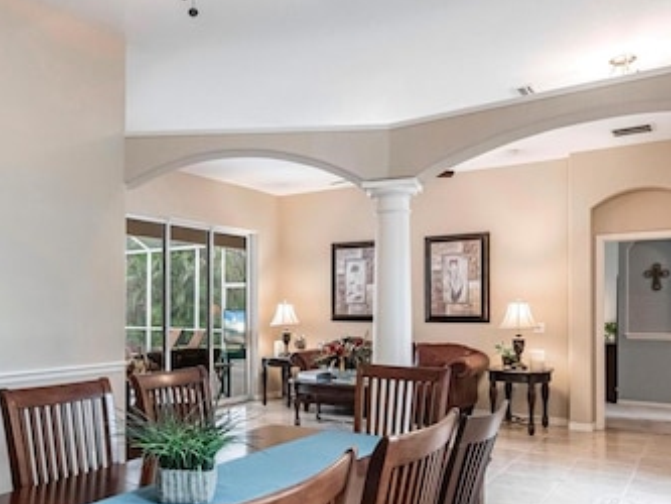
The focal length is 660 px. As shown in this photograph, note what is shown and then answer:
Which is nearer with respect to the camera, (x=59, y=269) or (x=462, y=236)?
(x=59, y=269)

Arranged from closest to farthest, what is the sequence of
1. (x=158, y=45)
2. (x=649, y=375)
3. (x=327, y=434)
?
(x=327, y=434) → (x=158, y=45) → (x=649, y=375)

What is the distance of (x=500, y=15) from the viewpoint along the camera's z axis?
13.1ft

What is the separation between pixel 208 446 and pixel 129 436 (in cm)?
34

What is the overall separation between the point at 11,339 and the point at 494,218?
6.06 metres

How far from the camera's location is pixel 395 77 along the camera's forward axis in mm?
4904

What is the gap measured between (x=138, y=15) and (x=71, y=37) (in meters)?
0.41

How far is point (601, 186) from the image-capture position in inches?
292

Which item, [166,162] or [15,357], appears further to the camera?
[166,162]

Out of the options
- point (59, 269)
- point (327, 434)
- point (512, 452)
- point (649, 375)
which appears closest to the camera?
point (327, 434)

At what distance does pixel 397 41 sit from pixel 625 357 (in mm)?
7128

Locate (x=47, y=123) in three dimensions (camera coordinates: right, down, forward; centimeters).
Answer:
(-162, -72, 353)

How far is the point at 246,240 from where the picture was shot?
9206mm

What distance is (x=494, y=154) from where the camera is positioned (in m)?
7.39

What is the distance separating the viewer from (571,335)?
296 inches

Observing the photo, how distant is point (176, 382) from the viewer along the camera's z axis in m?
2.77

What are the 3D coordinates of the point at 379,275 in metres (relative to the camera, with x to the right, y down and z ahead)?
(0.27, 0.16, 4.50)

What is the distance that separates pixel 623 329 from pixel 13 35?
8846 millimetres

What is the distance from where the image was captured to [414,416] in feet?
10.2

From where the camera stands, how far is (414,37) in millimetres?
4207

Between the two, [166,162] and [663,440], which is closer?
[166,162]

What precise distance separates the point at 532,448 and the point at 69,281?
15.4 ft

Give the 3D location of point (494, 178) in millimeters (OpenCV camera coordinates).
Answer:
(1779, -828, 8132)
